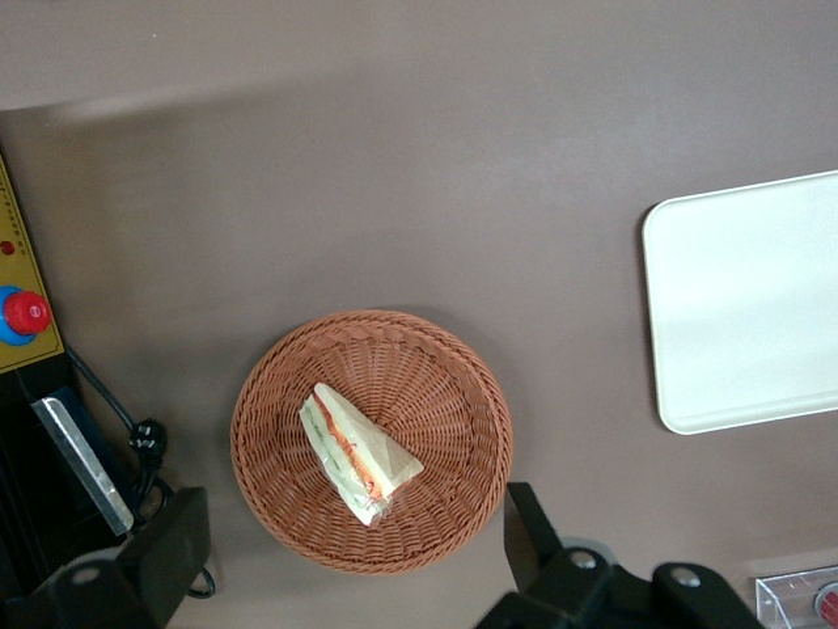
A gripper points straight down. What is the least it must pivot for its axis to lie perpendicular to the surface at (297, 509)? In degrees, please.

55

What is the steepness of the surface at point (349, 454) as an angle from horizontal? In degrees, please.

41

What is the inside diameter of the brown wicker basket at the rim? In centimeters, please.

27.5

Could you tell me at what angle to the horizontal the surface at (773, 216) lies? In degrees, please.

0

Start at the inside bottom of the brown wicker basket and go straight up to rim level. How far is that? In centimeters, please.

4.2

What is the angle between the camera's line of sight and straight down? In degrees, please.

10

